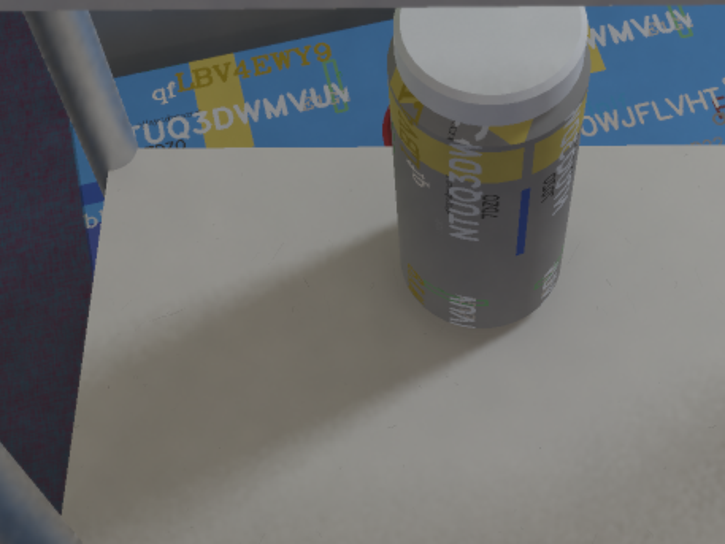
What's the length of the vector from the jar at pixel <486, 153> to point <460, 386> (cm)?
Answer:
13.0
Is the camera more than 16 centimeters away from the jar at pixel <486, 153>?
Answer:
yes
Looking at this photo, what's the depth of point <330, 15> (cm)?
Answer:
102.2
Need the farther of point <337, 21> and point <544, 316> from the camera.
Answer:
point <337, 21>
